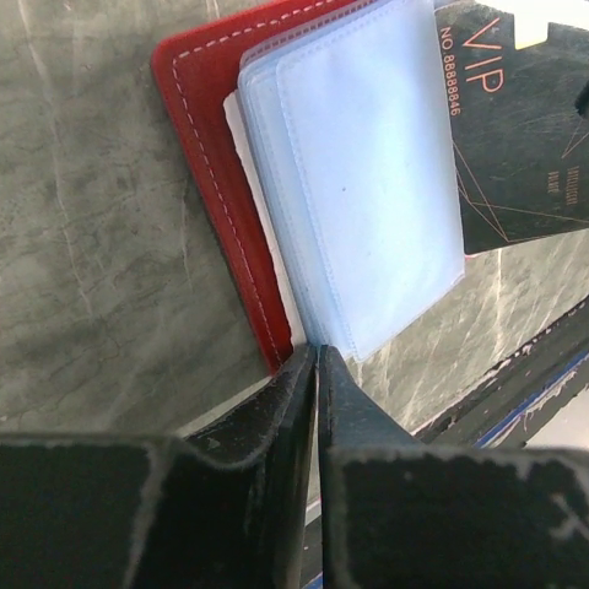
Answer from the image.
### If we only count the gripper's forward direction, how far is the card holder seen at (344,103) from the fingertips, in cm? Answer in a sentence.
The approach-axis offset between the TCP and the card holder seen at (344,103) is 2 cm.

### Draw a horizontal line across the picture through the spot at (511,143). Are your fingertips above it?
No.

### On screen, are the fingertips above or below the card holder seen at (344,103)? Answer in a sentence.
The fingertips appear below the card holder seen at (344,103) in the image.

